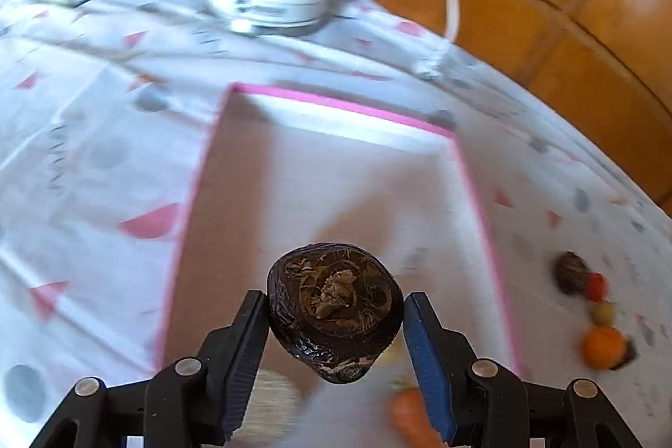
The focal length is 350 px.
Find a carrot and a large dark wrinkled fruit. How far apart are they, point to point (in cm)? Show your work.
Carrot: at (406, 405), depth ≈ 15.2 cm
Large dark wrinkled fruit: at (336, 307), depth ≈ 10.7 cm
Difference in the image plane ≈ 7.5 cm
Depth difference = 15.2 - 10.7 = 4.5 cm
Total distance = √(difference in the image plane² + depth difference²) = √(7.5² + 4.5²) = 8.7 cm
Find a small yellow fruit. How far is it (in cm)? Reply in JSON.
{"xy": [603, 310], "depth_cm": 25.5}
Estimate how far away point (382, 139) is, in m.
0.284
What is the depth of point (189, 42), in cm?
29.8
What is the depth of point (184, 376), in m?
0.069
